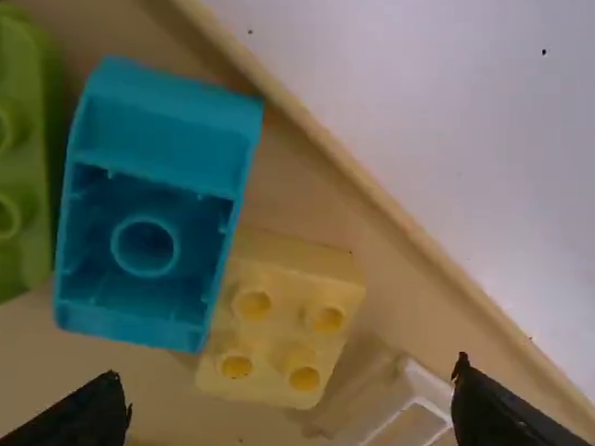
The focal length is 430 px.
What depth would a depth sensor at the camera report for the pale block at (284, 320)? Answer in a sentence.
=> The distance from the camera to the pale block at (284, 320) is 3.7 inches.
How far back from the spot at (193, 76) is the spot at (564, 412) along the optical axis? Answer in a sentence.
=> The front-to-back separation from the spot at (193, 76) back to the spot at (564, 412) is 2.0 inches.
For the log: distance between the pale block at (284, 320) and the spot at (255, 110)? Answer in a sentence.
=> The actual distance between the pale block at (284, 320) and the spot at (255, 110) is close to 1.8 inches.
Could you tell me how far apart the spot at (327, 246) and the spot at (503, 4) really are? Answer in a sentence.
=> The straight-line distance between the spot at (327, 246) and the spot at (503, 4) is 2.7 inches.
